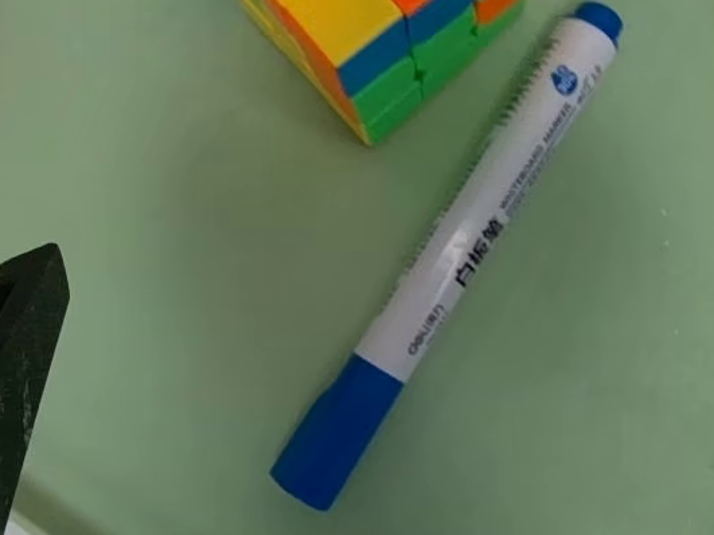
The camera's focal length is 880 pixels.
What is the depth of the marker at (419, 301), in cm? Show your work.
True span: about 14.6 cm
Edges: (294, 497), (607, 7)
Span in the image = sqrt((607 - 294)^2 + (497 - 7)^2) = 581 px
Distance from the camera = focal length * true span / span in the image = 880 * 14.6 / 581 = 22.1 cm
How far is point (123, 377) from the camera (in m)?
0.24
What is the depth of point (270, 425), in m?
0.23
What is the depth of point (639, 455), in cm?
22.0
